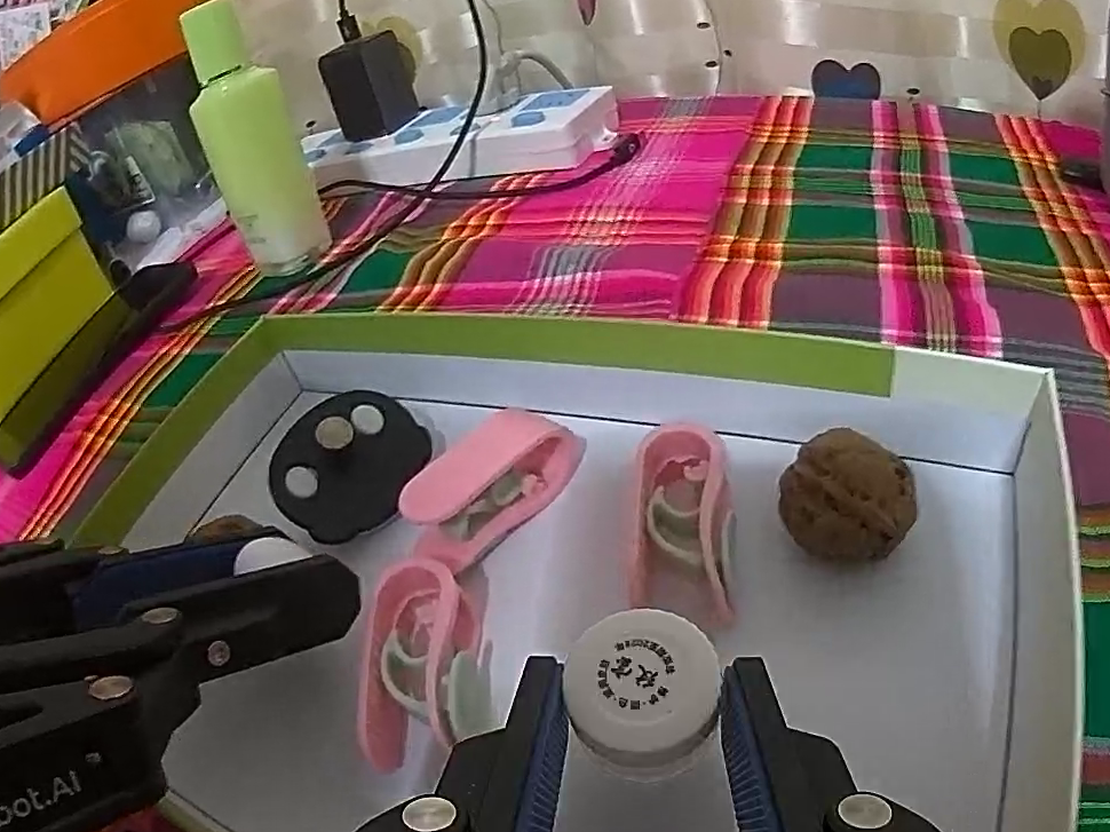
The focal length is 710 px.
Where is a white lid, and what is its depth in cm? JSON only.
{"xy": [639, 672], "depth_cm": 11.5}
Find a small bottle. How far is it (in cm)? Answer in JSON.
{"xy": [244, 119], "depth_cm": 26.2}
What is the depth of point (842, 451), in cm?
14.3
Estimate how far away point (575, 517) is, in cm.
17.8
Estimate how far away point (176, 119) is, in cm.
41.5
